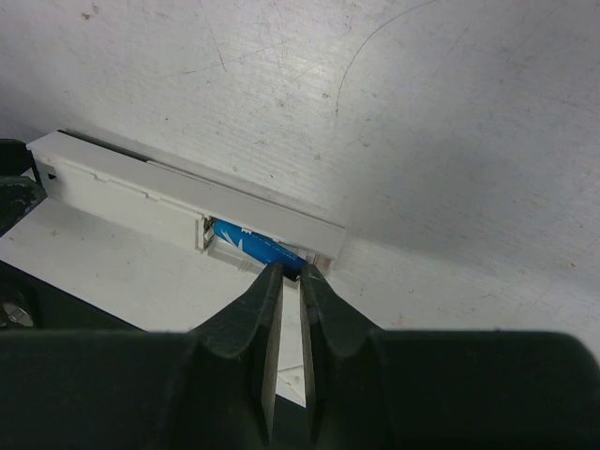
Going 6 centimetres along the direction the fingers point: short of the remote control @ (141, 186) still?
No.
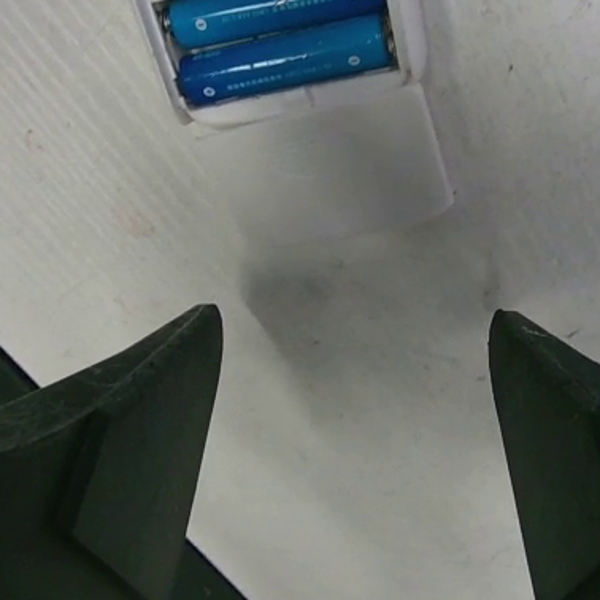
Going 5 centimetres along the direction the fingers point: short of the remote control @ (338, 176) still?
No.
